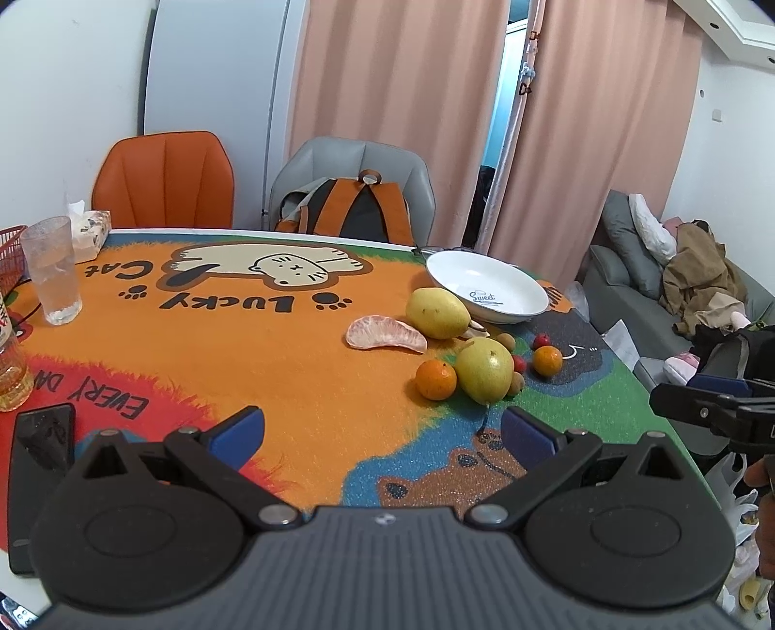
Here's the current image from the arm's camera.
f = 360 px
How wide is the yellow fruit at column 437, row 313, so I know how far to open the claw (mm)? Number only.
78
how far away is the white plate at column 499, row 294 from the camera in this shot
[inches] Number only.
23.1
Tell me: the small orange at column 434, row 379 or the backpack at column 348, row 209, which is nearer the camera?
small orange
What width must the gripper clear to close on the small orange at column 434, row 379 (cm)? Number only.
4.2
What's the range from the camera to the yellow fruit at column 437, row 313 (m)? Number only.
0.420
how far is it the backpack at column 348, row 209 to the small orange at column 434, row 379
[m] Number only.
0.674
